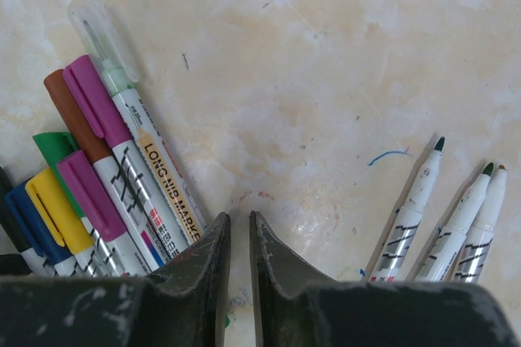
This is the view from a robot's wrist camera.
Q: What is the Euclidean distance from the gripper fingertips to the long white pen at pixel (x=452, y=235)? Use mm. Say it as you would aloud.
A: One hundred millimetres
